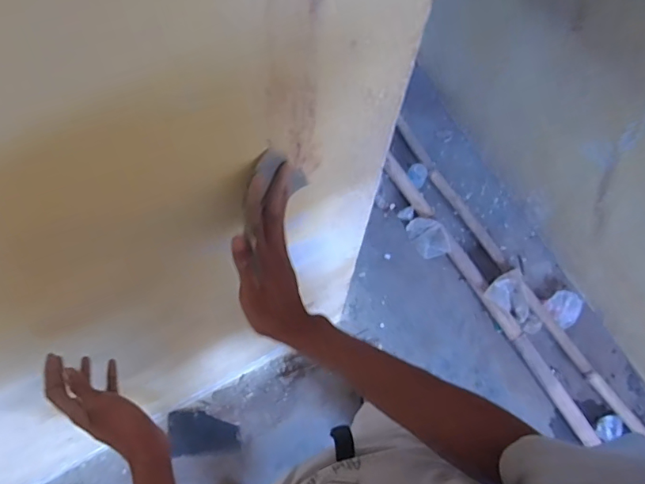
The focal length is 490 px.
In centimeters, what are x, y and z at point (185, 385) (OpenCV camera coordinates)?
(-44.2, 46.1, 153.9)

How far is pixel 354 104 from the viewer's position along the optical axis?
0.509 m

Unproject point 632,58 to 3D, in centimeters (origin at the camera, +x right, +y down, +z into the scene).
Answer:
(68.7, -40.5, 117.5)

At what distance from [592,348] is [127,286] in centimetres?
159.8

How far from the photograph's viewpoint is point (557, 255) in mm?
1747

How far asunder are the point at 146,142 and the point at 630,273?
4.720 feet

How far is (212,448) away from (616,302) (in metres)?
1.369

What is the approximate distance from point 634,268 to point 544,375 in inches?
16.68

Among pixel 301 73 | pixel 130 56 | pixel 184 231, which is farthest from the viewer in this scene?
pixel 184 231

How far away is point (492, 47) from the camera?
5.047 ft

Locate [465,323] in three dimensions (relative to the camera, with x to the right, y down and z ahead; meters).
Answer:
(0.487, 0.283, 1.714)

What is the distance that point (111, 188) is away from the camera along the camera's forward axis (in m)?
0.738

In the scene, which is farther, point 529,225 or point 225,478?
point 529,225

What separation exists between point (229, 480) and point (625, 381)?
4.447 feet

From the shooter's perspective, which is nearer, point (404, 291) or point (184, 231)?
point (184, 231)

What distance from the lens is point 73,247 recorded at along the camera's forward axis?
74.3cm

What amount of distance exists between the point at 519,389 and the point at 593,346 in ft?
1.048

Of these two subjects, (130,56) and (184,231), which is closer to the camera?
(130,56)

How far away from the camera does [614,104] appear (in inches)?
50.54

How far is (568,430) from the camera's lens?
1588 millimetres

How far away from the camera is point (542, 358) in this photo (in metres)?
1.652

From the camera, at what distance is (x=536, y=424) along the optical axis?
1615mm

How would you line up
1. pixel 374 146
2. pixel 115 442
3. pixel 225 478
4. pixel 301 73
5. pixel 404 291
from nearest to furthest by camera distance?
pixel 301 73 → pixel 115 442 → pixel 374 146 → pixel 225 478 → pixel 404 291
